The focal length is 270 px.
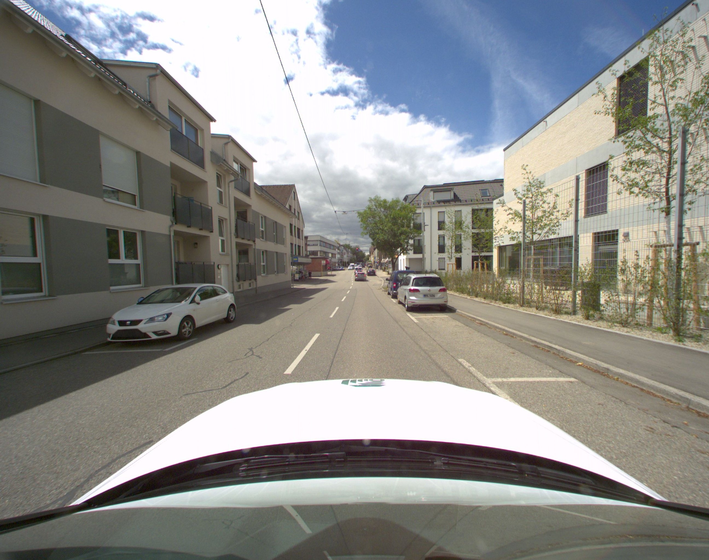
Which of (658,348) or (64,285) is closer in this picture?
(658,348)

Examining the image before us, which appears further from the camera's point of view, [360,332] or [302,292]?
[302,292]

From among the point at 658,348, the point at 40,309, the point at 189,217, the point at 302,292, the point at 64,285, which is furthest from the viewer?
the point at 302,292

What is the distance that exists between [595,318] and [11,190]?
49.3ft

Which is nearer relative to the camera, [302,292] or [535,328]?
[535,328]

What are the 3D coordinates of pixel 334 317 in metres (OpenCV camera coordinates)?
(-0.95, 1.44, 9.93)

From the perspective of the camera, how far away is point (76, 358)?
5.37m

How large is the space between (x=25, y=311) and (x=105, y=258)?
2480 mm

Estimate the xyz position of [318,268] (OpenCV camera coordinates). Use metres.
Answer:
(-9.26, -2.27, 60.33)

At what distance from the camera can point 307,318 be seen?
9.74 m

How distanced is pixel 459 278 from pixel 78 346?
16442mm

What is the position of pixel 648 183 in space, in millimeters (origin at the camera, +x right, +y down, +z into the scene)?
(6683, -2179, 6143)

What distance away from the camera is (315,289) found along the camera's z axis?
27360 mm

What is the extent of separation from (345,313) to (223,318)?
4.43m

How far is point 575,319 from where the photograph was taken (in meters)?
7.35

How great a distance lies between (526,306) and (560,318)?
231cm

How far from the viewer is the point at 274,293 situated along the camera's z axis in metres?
21.5

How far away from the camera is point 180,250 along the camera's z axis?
14.3 metres

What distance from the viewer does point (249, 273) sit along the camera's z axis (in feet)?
62.1

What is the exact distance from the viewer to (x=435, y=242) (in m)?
34.4

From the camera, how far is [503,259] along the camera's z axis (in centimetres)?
2465

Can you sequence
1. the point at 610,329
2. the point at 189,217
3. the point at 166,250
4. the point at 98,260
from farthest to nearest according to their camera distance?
the point at 189,217 > the point at 166,250 > the point at 98,260 > the point at 610,329

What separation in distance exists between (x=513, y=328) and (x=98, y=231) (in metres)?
12.5
